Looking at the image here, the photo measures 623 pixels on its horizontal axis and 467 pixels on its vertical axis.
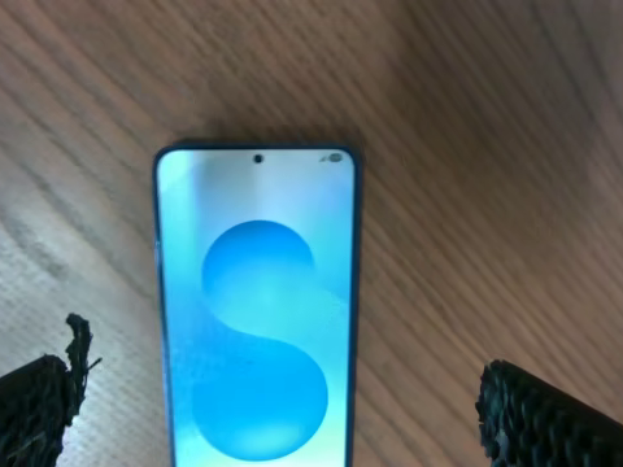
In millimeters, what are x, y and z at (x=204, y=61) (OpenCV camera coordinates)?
(-38, -62, 148)

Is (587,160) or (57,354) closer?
(57,354)

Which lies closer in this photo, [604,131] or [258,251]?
[258,251]

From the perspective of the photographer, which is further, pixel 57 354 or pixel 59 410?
pixel 57 354

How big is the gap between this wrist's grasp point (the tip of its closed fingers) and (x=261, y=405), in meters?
0.085

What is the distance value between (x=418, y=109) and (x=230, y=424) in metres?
0.148

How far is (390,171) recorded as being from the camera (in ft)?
0.564

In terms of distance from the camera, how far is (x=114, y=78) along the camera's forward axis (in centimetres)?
14.2

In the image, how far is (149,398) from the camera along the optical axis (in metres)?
0.168

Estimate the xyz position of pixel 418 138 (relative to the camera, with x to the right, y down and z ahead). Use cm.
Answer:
(4.2, -3.8, 17.2)

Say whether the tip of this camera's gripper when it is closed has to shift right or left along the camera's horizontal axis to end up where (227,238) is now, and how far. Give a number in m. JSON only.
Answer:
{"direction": "left", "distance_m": 0.023}

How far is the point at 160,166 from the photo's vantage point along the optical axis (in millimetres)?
145

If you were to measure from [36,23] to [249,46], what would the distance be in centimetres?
7.2

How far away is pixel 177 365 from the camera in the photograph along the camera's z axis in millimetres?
161

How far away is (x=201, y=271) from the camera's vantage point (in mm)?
155

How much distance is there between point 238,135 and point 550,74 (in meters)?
0.130

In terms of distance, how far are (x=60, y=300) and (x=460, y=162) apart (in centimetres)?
16.7

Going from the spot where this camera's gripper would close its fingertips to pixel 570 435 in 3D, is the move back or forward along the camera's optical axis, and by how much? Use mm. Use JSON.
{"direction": "back", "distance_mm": 23}

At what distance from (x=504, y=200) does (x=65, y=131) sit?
0.575ft

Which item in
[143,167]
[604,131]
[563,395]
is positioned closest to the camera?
[563,395]

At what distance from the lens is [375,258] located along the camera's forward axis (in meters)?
0.178

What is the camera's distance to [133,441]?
169 mm

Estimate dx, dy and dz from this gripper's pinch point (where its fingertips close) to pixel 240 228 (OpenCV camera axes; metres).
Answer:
(-0.018, -0.036, 0.061)

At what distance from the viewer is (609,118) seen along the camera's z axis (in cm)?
18.9

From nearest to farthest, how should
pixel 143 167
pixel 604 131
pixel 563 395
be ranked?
pixel 563 395 < pixel 143 167 < pixel 604 131

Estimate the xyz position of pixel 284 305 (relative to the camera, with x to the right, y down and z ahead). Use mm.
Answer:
(-11, 28, 164)
